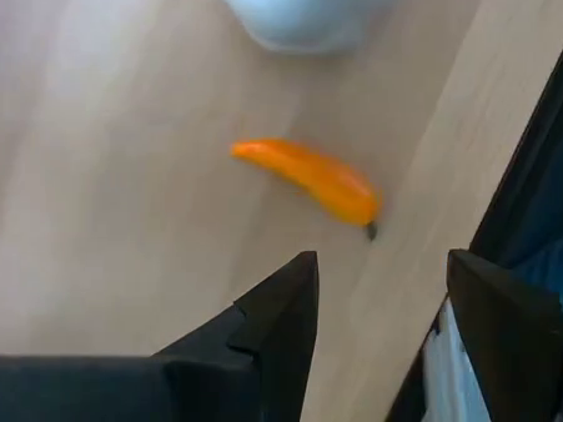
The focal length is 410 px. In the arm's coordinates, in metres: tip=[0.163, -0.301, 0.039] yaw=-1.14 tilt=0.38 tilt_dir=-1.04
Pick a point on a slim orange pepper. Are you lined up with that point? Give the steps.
Slim orange pepper: at (332, 182)
Going straight down, the gripper lands at: (325, 219)
Gap right in the picture ≈ -0.001 m
Gap up in the picture ≈ 0.016 m
Picture right, in the arm's axes = (cos(yaw), sin(yaw)) = (cos(-1.14), sin(-1.14)) = (0.418, -0.909)
Picture up, in the arm's axes = (-sin(yaw), cos(yaw)) = (0.909, 0.418)
Move = gap right × picture right + gap up × picture up = -0.001 × (0.418, -0.909) + 0.016 × (0.909, 0.418) = (0.014, 0.008) m
Goal = tip + move = (0.163, -0.301) + (0.014, 0.008) = (0.177, -0.293) m
Length of the move = √(0.014² + 0.008²) = 0.016 m
Lined up (within 0.02 m)? 0.016 < 0.02, so yes
